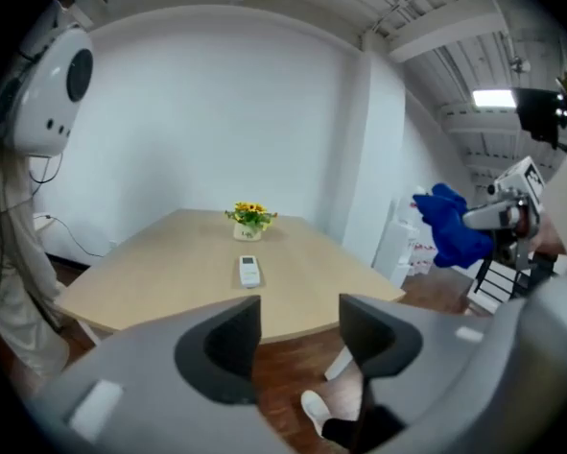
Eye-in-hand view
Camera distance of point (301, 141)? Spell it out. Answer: Ninety-nine centimetres.
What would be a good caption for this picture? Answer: A robot's view of a wooden table with yellow flowers and a small white device.
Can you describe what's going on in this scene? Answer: A light wood table stands in a white-walled room, with a small pot of yellow flowers and a white handheld device lying on it. To the right, a robotic gripper appears to hold something blue and crumpled, and part of a white machine shows at the left. Dark gripper jaws stick into the view from the bottom, and someone's white shoe is visible on the brown floor.
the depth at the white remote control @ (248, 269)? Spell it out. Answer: Thirty-seven centimetres.
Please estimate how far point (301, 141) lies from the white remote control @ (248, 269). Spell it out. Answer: One hundred centimetres.
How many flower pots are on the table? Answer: There is one flower pot on the table.
